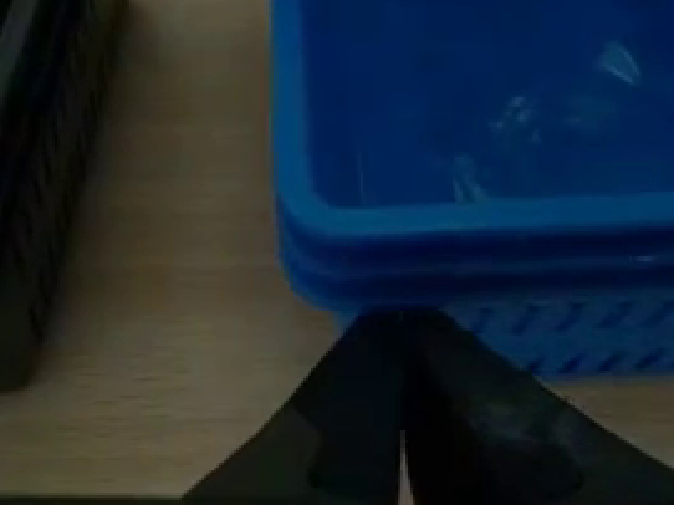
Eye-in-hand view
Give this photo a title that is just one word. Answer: Baskets
Distance of the spot at pixel (483,148) relative to the spot at (172,254) in cm? Round it. Answer: 8 cm
Say how much deeper the spot at pixel (483,148) sits than the spot at pixel (113,386). I need it in cm. Round it. Answer: 3 cm
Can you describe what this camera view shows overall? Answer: In a dimly lit view, a blue plastic container with a rounded rim and slotted sides sits on a light wood-grain surface, and part of a dark slotted container shows along the left edge. Dark gripper fingers reach in from the bottom, with their tips at the near side of the blue container. A few shiny, clear-looking bits can be seen inside the blue container.
When you look at this picture and think about how far things are from the camera, which would you say is nearer, the spot at pixel (411,264) or the spot at (172,254)? Answer: the spot at pixel (411,264)
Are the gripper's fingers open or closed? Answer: The gripper looks closed or almost closed, with its dark finger tips meeting.
The spot at pixel (468,322) and the spot at pixel (259,167): which one is nearer to the camera? Answer: the spot at pixel (468,322)
